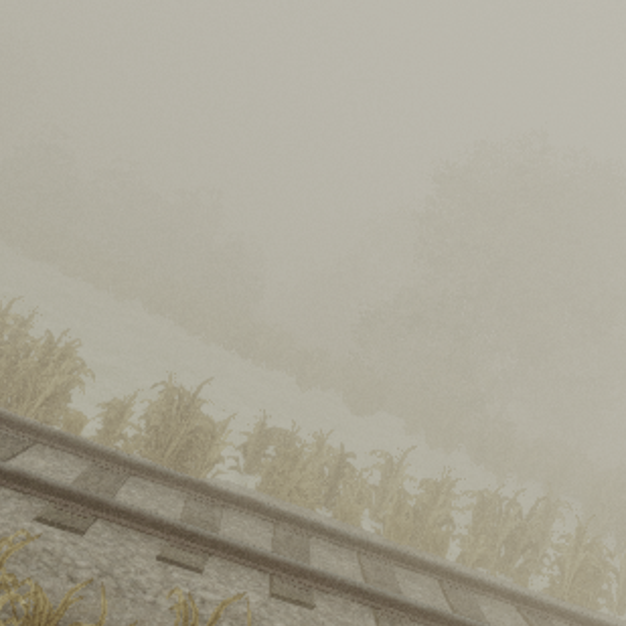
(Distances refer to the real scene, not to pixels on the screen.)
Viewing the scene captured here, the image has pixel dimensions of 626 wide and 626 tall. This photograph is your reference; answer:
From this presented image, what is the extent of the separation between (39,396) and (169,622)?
19.3ft

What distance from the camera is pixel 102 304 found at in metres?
32.0

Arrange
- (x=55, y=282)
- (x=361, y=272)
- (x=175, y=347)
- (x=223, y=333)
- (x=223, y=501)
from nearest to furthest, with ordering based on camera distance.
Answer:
(x=223, y=501), (x=175, y=347), (x=223, y=333), (x=55, y=282), (x=361, y=272)

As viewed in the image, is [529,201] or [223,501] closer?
[223,501]

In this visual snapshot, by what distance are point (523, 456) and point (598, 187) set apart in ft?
51.2

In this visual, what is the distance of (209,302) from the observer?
33022 millimetres

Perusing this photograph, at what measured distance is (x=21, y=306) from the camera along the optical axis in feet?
82.2

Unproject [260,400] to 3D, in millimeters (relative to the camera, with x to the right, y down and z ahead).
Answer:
(-1606, 2880, 23452)

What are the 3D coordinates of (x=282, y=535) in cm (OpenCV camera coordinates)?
(-30, 281, 891)

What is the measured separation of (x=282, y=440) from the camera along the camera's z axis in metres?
14.6

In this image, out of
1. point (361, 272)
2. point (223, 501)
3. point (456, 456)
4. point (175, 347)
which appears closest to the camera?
point (223, 501)

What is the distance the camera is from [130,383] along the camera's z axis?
1933 centimetres

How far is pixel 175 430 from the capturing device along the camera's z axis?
11.6 meters

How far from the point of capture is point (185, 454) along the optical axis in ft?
38.1

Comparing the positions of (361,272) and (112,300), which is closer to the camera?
(112,300)

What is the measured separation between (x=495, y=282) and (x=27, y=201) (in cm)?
3037

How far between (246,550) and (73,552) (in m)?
1.74

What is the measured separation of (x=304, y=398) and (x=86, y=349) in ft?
29.0

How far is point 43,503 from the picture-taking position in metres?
7.64

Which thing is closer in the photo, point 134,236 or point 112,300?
point 112,300

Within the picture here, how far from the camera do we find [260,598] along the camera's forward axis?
284 inches
